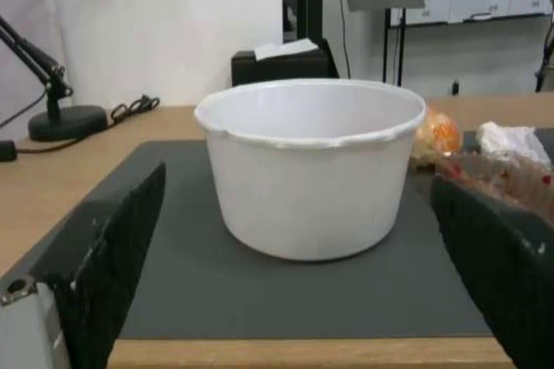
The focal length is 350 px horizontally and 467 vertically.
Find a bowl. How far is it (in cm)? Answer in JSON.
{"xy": [310, 167], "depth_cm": 26.1}
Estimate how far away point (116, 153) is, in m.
0.572
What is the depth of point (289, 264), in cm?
30.9
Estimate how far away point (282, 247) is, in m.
0.301
